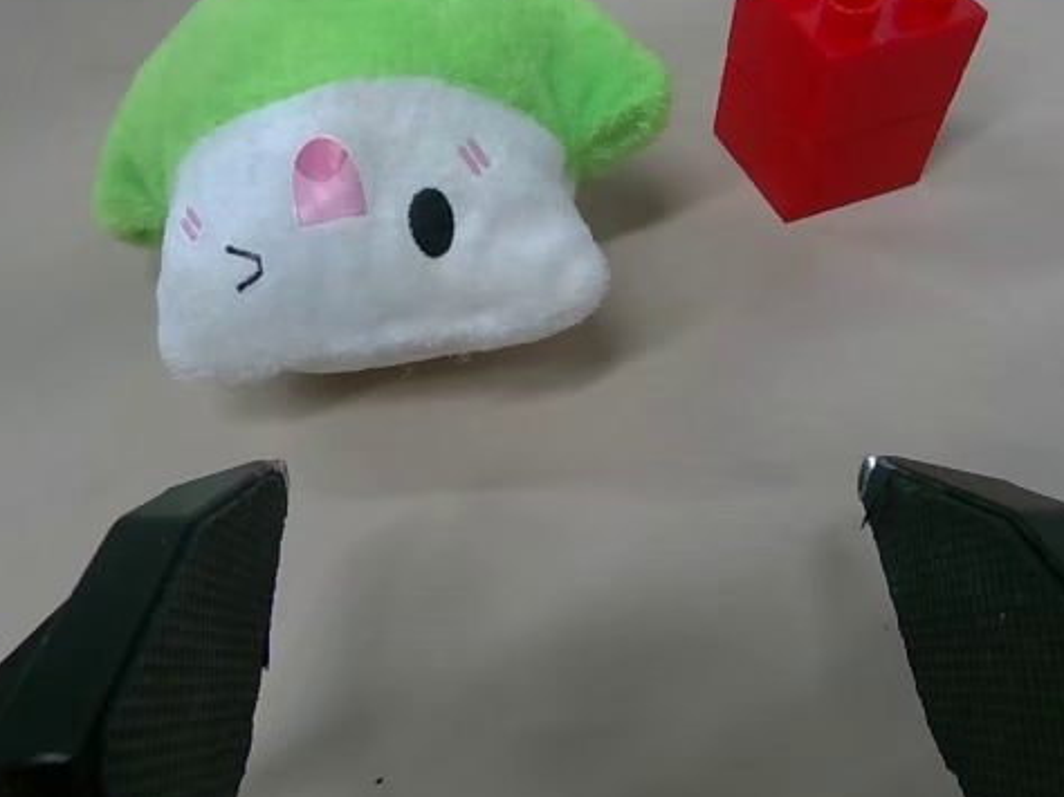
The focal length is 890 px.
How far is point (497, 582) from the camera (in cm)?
12.7
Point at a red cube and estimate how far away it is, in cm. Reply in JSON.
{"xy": [847, 61], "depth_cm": 15.1}
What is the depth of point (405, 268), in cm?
13.0
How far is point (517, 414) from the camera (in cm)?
14.7
